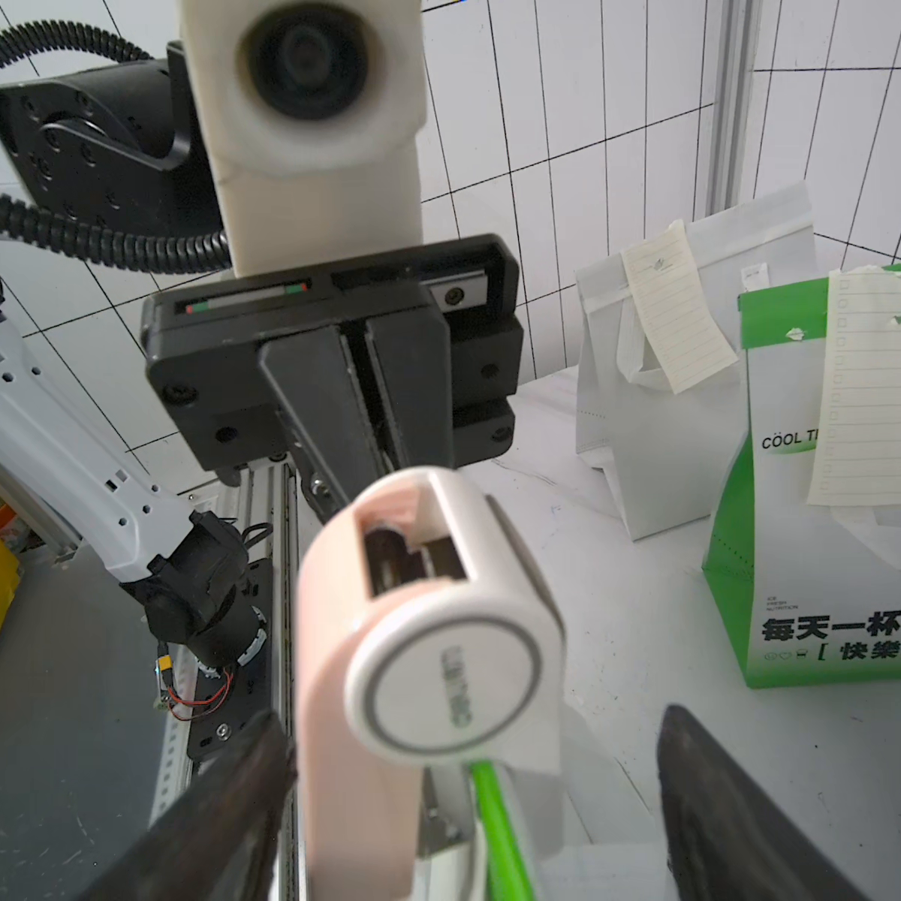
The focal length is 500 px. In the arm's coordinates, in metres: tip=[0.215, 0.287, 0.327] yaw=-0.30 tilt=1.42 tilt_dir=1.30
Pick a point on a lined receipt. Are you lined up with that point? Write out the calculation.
Lined receipt: at (894, 314)
Where the gripper would land, going straight down: below the image
Gap right in the image: about 0.237 m
Gap up in the image: about 0.231 m
Image right, in the arm's axes = (cos(yaw), sin(yaw)) = (cos(-0.30), sin(-0.30)) = (0.955, -0.296)
Image up, in the arm's axes = (-sin(yaw), cos(yaw)) = (0.296, 0.955)
Move = gap right * image right + gap up * image up = 0.237 * (0.955, -0.296) + 0.231 * (0.296, 0.955) = (0.295, 0.150) m
New position = tip + move = (0.215, 0.287) + (0.295, 0.150) = (0.510, 0.437) m
Length of the move = sqrt(0.295^2 + 0.150^2) = 0.331 m
Lined up (within 0.02 m)? 0.331 >= 0.02, so no
